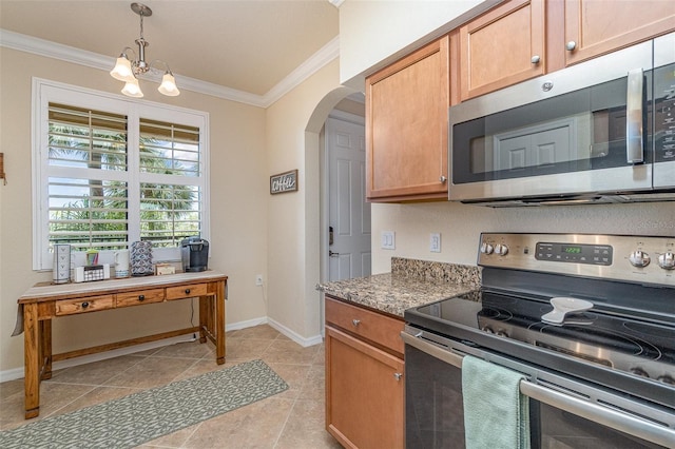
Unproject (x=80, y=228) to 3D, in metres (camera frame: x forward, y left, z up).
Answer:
(2.67, 2.22, -0.03)

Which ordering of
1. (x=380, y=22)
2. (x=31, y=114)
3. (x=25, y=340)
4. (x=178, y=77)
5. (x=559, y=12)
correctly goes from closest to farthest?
1. (x=559, y=12)
2. (x=380, y=22)
3. (x=25, y=340)
4. (x=31, y=114)
5. (x=178, y=77)

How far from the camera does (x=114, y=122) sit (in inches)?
113

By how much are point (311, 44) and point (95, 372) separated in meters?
3.28

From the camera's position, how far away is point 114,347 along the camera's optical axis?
2723 millimetres

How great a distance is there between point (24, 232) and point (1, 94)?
3.59ft

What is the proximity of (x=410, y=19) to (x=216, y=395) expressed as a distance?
8.56 feet

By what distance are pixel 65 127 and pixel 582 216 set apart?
3.69 m

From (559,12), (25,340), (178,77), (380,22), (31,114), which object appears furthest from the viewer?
(178,77)

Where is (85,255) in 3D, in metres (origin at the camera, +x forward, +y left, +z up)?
(2.68, 2.18, -0.27)

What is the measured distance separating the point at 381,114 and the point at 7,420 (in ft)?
9.77

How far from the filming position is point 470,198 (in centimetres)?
125

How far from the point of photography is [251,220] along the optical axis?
12.0ft

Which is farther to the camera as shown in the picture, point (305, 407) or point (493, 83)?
point (305, 407)

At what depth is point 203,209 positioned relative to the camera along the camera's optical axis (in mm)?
3295

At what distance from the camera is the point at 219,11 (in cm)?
214

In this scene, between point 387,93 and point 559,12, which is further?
point 387,93

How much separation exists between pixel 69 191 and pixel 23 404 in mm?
1613

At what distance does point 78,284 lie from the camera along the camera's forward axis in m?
2.44

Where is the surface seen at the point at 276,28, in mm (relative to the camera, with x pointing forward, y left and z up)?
(2361, 463, 1495)

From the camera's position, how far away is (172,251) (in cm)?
311

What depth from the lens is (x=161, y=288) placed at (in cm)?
250

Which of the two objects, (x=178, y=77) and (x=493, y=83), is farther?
(x=178, y=77)
